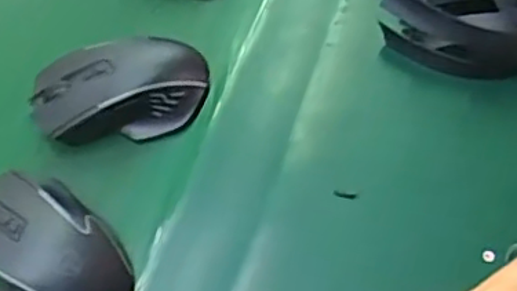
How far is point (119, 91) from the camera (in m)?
0.49
